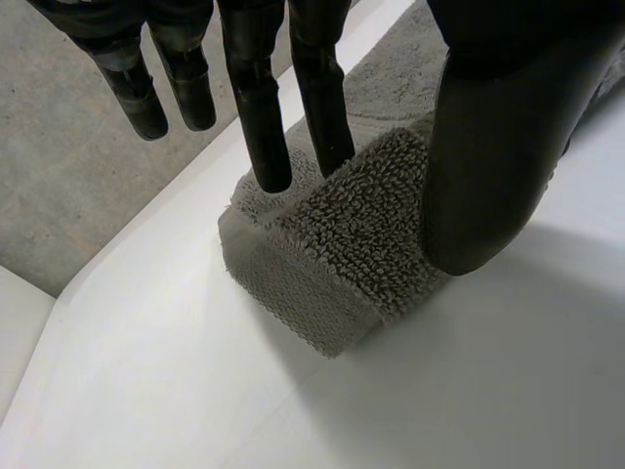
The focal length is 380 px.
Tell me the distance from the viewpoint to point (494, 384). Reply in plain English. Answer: The depth of point (494, 384) is 9.3 centimeters.
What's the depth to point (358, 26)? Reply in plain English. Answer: In camera coordinates, point (358, 26) has a depth of 51.2 centimeters.
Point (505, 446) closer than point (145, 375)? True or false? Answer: true
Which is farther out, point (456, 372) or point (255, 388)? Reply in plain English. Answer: Of point (456, 372) and point (255, 388), the more remote from the camera is point (255, 388).
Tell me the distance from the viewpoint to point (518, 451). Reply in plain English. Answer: The estimated depth of point (518, 451) from the camera is 8.1 centimeters.
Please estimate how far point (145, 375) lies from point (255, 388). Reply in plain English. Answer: The segment joining point (145, 375) and point (255, 388) has a length of 9.8 centimeters.
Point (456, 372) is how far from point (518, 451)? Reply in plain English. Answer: Point (518, 451) and point (456, 372) sit about 2.3 centimeters from each other.
